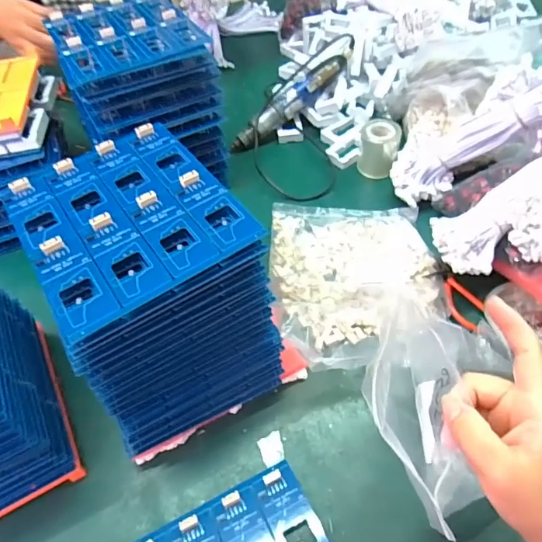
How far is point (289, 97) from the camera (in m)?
0.71
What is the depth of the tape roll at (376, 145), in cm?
66.2
